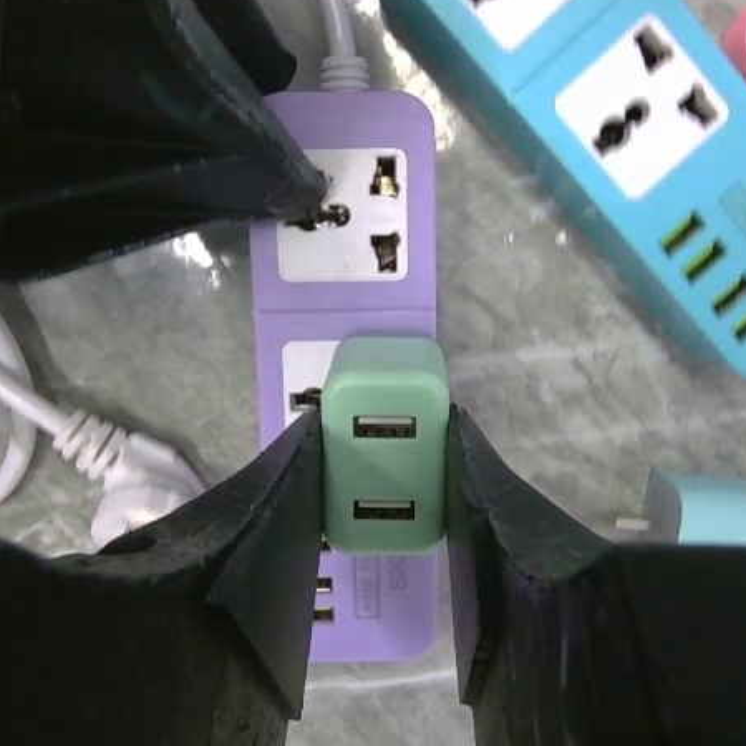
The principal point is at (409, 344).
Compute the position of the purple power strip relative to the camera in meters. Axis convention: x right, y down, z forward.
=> -0.007, 0.072, 0.185
